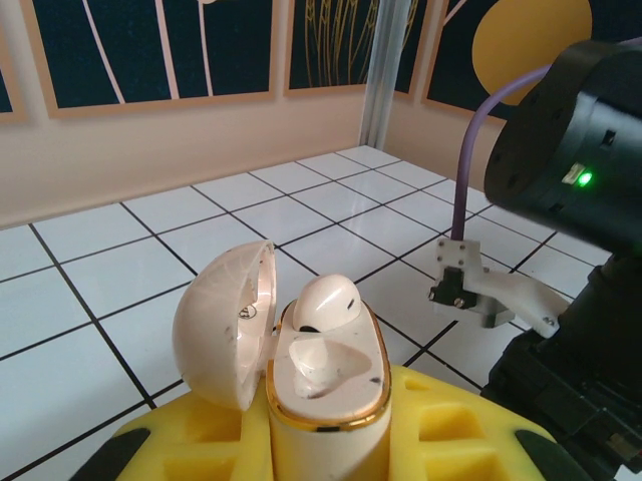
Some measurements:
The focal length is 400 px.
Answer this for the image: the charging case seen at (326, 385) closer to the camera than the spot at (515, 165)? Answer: yep
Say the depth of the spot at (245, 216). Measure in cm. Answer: 51.2
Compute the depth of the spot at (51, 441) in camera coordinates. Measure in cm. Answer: 24.5
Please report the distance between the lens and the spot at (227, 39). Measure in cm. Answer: 56.1
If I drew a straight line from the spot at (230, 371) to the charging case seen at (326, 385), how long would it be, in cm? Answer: 2.1
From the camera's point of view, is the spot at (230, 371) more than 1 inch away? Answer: yep
